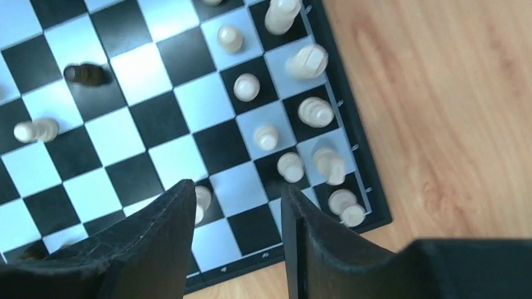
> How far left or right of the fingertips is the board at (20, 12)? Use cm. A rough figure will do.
14 centimeters to the left
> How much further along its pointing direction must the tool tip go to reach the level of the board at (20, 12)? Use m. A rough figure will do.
about 0.13 meters
